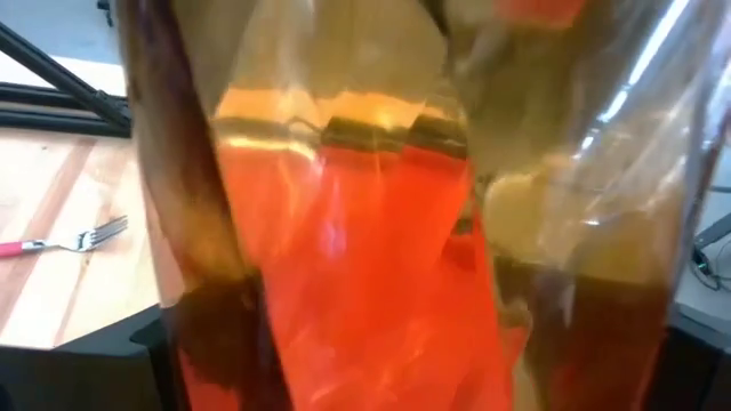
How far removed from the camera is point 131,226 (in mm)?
443

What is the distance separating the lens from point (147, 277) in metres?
0.407

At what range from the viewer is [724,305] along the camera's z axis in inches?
81.70

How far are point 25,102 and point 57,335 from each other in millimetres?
359

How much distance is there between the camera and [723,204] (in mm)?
2686

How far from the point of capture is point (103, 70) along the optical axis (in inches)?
24.12

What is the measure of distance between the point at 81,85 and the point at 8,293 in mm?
268

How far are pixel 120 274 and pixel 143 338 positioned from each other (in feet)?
1.360

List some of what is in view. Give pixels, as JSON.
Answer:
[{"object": "amber wall", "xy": [211, 331]}]

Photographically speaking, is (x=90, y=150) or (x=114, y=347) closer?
(x=114, y=347)

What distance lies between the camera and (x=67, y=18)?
1990 mm

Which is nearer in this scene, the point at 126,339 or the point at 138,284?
the point at 126,339

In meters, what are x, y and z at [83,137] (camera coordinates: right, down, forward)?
(-0.397, -0.099, 0.515)

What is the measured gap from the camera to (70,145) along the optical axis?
49.8cm

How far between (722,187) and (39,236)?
13.069 ft

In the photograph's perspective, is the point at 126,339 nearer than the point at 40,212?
Yes

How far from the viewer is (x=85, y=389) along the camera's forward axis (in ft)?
0.154

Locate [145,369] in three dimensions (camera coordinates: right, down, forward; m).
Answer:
(-0.034, 0.025, 0.057)
